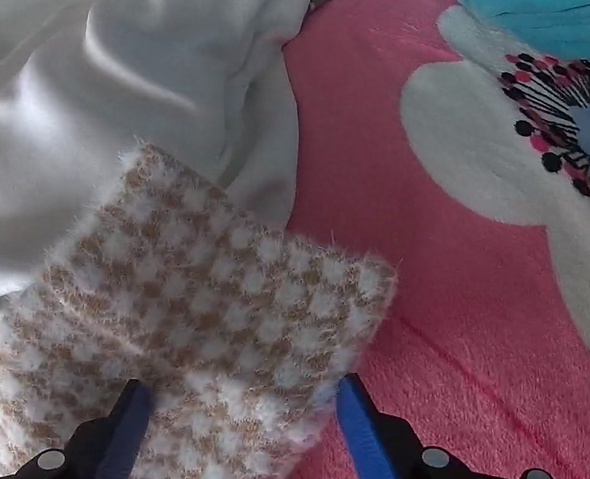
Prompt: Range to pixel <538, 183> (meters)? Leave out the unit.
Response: 0.141

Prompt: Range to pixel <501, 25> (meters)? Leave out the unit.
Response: 0.189

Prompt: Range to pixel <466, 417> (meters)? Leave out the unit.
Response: 0.108

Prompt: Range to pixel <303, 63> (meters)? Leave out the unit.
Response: 0.218

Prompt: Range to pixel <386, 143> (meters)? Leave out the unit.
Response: 0.174

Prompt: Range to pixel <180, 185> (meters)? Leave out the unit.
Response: 0.125

